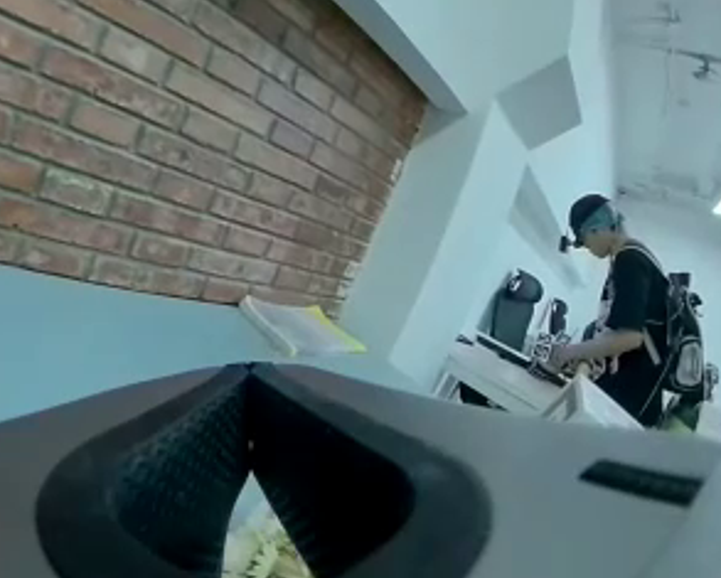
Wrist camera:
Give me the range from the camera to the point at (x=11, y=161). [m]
0.34
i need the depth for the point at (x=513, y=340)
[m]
2.38
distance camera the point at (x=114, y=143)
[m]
0.45
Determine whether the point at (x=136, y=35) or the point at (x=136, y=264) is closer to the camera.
point at (x=136, y=35)
